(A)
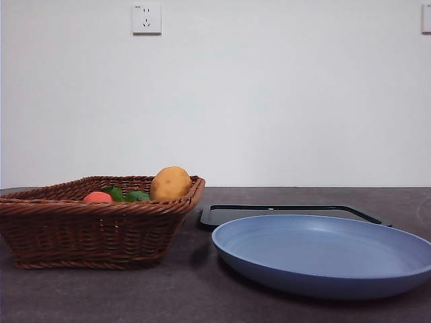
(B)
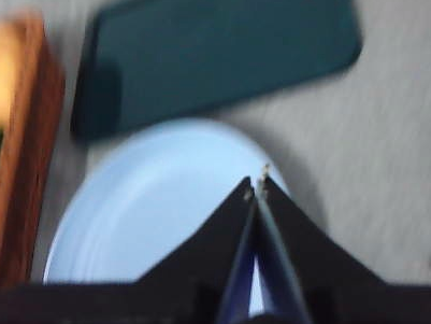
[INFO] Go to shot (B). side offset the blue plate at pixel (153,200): left by 0.08 m
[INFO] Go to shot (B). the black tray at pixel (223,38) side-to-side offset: left by 0.03 m
